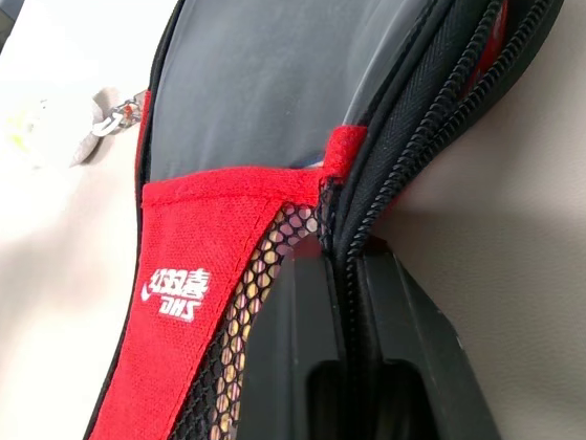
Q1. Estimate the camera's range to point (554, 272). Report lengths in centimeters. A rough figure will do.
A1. 9 centimeters

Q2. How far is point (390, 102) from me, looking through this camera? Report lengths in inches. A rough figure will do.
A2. 3 inches

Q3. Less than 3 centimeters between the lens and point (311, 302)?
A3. no

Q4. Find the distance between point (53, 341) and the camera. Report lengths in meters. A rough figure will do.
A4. 0.24 meters

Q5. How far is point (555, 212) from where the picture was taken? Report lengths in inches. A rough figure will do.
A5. 4 inches

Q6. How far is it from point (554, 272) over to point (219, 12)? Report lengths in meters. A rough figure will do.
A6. 0.16 meters

